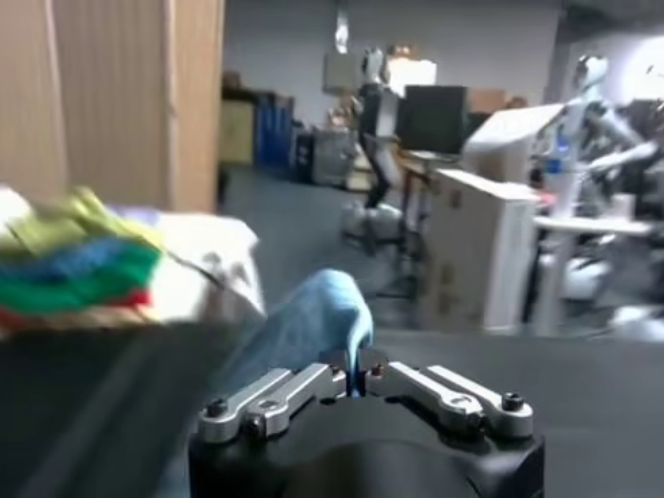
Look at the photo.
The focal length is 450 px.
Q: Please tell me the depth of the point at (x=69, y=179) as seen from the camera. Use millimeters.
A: about 2059 mm
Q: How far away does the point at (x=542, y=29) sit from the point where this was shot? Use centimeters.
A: about 668.7 cm
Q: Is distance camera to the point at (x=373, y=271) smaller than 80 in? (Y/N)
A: N
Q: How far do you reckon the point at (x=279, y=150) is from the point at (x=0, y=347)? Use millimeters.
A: about 7468 mm
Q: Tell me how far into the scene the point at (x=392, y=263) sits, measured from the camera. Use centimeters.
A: about 341.6 cm
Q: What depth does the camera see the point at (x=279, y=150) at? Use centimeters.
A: about 776.3 cm
